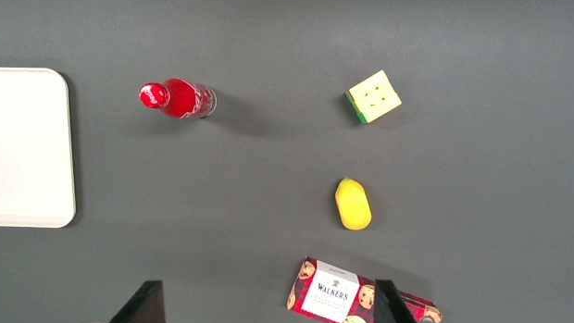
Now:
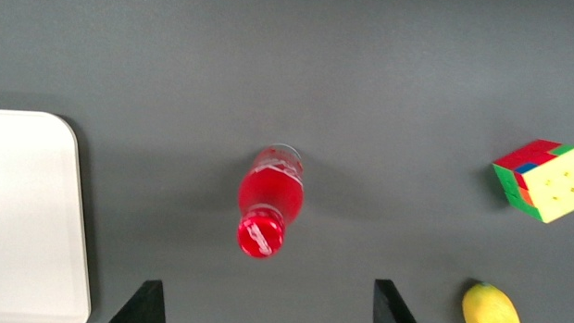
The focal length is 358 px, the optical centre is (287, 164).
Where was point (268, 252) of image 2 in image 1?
[156, 103]
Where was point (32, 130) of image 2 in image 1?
[39, 81]
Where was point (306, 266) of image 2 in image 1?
[224, 172]
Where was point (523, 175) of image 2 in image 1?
[350, 90]
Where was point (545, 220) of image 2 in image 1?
[368, 121]
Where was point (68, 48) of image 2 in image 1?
[63, 27]
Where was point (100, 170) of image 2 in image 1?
[83, 108]
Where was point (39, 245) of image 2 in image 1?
[41, 163]
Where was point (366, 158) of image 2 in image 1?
[258, 92]
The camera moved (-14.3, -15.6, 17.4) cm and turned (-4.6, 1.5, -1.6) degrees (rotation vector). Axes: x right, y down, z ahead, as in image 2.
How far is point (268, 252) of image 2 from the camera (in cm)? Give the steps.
Same point in image 1: (156, 103)
Lens distortion: small
Corrected for the turn = (156, 103) rotated by (4.6, -1.5, 1.6) degrees = (145, 68)
Shift in y = 68 - 252 = -184 px
Pixels from centre = 68 - 164 = -96 px
Depth = (focal length · move down - pixels from centre · move ahead) / shift = (358 · (-15.6) - (-96) · 17.4) / (-184) = (-5584.8 - (-1670.4)) / (-184) = -3914.4 / (-184) = 21.3 cm
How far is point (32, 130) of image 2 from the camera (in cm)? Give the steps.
Same point in image 1: (39, 81)
Lens distortion: small
Corrected for the turn = (39, 81) rotated by (4.6, -1.5, 1.6) degrees = (22, 41)
Shift in y = 41 - 130 = -89 px
Pixels from centre = 41 - 164 = -123 px
Depth = (focal length · move down - pixels from centre · move ahead) / shift = (358 · (-15.6) - (-123) · 17.4) / (-89) = (-5584.8 - (-2140.2)) / (-89) = -3444.6 / (-89) = 38.7 cm
